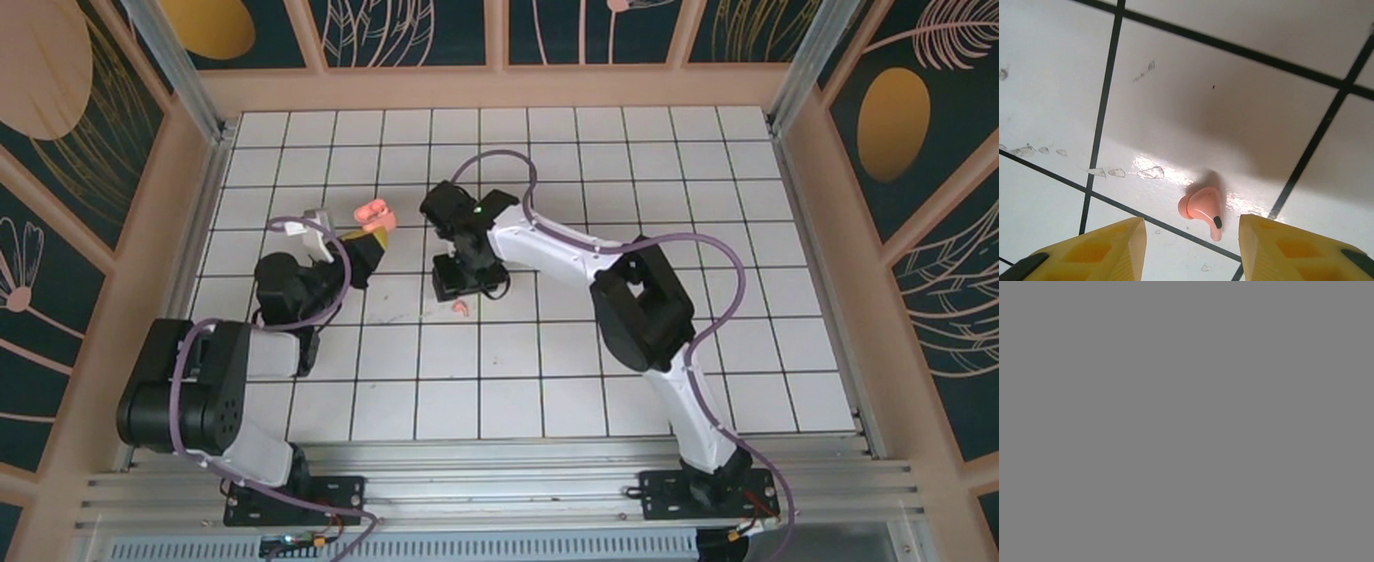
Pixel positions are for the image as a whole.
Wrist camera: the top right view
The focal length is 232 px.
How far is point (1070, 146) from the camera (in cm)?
13.2
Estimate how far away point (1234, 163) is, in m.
0.111
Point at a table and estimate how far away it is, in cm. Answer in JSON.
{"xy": [1233, 87], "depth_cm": 10.0}
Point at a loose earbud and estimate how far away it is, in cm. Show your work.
Position in the image: (1201, 211)
Edges: (1180, 215), (1222, 213)
Apparent size = √((1222 - 1180)² + (215 - 213)²) = 42 px
Physical size ≈ 2.0 cm
Distance from the camera = focal length × physical size / apparent size = 232 × 2.0 / 42 = 11.0 cm
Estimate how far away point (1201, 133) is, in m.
0.110
